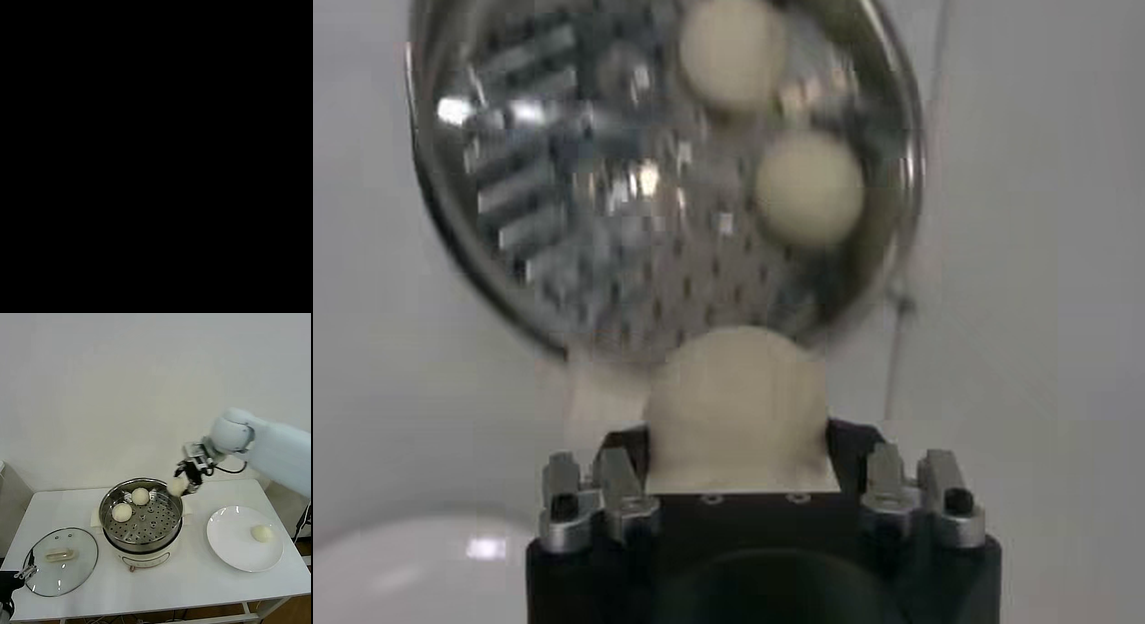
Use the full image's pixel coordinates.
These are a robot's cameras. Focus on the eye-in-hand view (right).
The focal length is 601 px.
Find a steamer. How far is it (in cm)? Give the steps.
Position in the image: (547, 230)
Edges: (415, 161), (924, 161)
Apparent span = 924 - 415 = 509 px
Actual span ~ 29.1 cm
Distance = focal length * actual span / apparent span = 601 * 29.1 / 509 = 34.4 cm
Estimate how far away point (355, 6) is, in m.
0.460
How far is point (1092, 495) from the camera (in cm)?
41.6
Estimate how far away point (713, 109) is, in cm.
40.1
